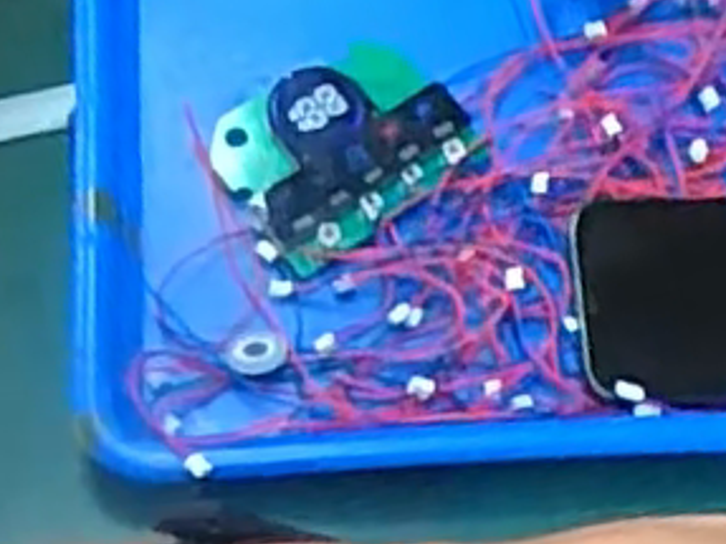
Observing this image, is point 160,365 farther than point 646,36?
No

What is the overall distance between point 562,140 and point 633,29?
0.054 meters

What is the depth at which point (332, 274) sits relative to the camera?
0.486 m

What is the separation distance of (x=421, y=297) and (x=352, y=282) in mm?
23

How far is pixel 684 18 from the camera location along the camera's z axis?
0.531 meters

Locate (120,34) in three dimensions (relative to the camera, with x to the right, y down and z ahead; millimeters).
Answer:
(-93, -91, 548)

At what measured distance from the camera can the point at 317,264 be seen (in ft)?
1.601

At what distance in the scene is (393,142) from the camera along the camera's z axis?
0.501 m

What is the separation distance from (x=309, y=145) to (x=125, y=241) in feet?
0.243

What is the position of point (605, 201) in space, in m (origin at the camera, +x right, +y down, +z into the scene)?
(0.082, -0.024, 0.500)

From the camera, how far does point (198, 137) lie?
0.510m

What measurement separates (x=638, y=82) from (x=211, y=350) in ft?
0.591

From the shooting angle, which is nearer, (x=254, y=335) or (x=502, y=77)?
(x=254, y=335)

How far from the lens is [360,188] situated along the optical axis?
493 millimetres

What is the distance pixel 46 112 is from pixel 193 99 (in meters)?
0.065

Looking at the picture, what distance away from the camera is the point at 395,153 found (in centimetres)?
49.8

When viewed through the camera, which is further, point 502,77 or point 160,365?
point 502,77

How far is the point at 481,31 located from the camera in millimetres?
576

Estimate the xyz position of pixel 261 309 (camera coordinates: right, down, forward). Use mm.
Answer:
(-34, 13, 485)

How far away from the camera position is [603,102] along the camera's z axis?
0.518 metres

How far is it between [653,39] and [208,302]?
18.7 cm
